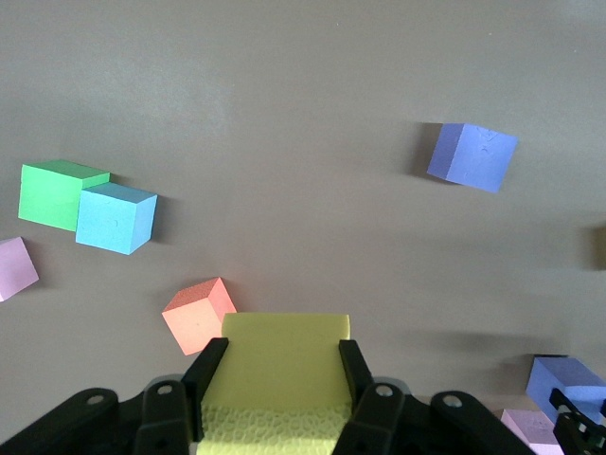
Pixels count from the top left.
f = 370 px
i need the depth for the orange block at pixel column 194, row 313
=> Roughly 42.3 cm.
Could a parallel gripper set to 6 cm close around the light blue block at pixel column 116, row 212? Return a boolean.
=> False
Identify the one closer to the camera: the blue-purple cube at pixel column 564, row 373 or the green block at pixel column 51, row 184.
=> The green block.
